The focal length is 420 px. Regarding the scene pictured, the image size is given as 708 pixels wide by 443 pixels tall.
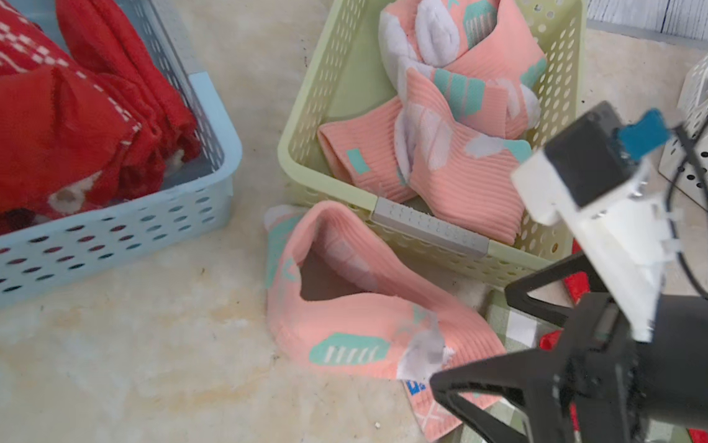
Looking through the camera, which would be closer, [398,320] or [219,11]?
[398,320]

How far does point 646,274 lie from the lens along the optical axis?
0.519ft

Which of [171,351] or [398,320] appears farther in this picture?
[171,351]

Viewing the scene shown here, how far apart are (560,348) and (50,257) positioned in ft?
0.859

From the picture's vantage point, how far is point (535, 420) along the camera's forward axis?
149 millimetres

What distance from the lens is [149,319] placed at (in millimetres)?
297

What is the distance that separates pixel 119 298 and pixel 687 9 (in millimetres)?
739

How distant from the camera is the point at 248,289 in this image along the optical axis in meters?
0.314

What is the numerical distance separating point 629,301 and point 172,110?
0.278 m

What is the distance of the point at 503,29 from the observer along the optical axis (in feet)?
1.163

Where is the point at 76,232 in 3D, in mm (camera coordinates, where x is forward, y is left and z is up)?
(246, 136, -6)

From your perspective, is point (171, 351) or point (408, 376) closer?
point (408, 376)

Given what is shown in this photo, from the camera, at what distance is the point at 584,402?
15.0cm

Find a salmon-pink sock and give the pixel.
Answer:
(348, 303)

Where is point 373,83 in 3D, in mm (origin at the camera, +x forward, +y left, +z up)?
(398, -23, 119)

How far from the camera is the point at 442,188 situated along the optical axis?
299 mm

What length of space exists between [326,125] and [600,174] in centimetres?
22.8

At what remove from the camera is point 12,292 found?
0.897 feet

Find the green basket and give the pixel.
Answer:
[309, 123]
